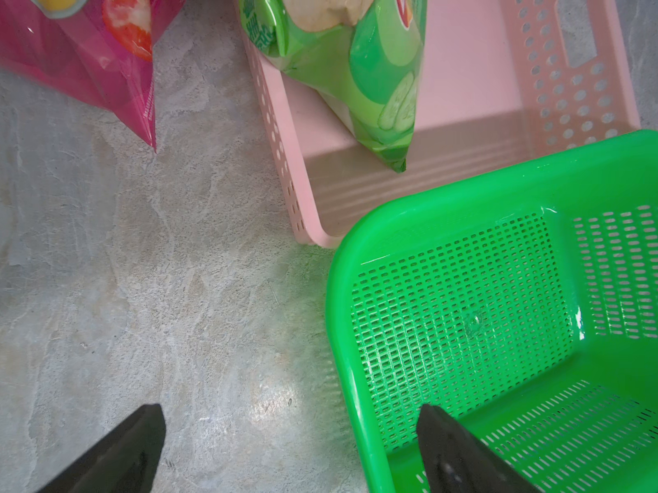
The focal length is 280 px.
> Dragging the green basket at (x=512, y=300) to the left in the image: away from the centre or toward the centre?
A: away from the centre B: toward the centre
B
> Suppose a fan blew on the pink basket at (x=509, y=107) from the side that faces the centre of the picture. Which way would it get pushed, left or right?
A: left B: right
B
